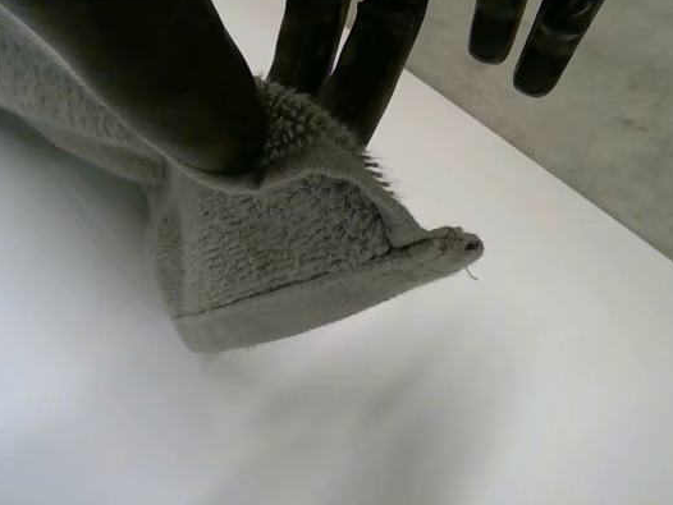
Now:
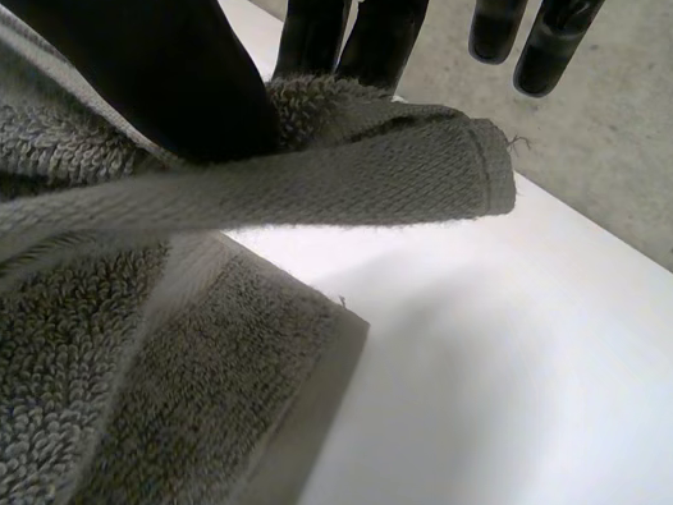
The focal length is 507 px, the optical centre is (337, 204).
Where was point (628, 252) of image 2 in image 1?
[540, 173]
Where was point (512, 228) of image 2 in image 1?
[456, 160]
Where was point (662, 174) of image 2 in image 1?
[565, 118]
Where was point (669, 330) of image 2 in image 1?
[550, 224]
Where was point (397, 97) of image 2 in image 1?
hidden
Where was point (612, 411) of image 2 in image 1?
[493, 268]
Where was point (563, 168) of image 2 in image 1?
[501, 112]
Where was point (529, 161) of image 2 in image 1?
[477, 106]
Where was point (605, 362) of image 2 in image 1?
[498, 243]
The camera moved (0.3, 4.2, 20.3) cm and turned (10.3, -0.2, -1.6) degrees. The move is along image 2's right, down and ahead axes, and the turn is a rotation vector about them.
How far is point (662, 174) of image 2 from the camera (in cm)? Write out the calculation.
Match in image 1: (565, 118)
Lens distortion: small
Corrected for the turn = (565, 118) rotated by (-10.3, 0.2, 1.6) degrees = (565, 216)
Shift in x = 565 − 662 = -97 px
Pixels from centre = 565 − 337 = 228 px
Depth = (focal length × move right − pixels from centre × move ahead) / shift = (507 × 0.3 − 228 × 20.3) / (-97) = (152.1 − 4628.4) / (-97) = -4476.3 / (-97) = 46.1 cm
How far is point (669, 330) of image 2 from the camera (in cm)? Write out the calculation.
Match in image 1: (550, 224)
Lens distortion: small
Corrected for the turn = (550, 224) rotated by (-10.3, 0.2, 1.6) degrees = (555, 323)
Shift in x = 555 − 669 = -114 px
Pixels from centre = 555 − 337 = 218 px
Depth = (focal length × move right − pixels from centre × move ahead) / shift = (507 × 0.3 − 218 × 20.3) / (-114) = (152.1 − 4425.4) / (-114) = -4273.3 / (-114) = 37.5 cm
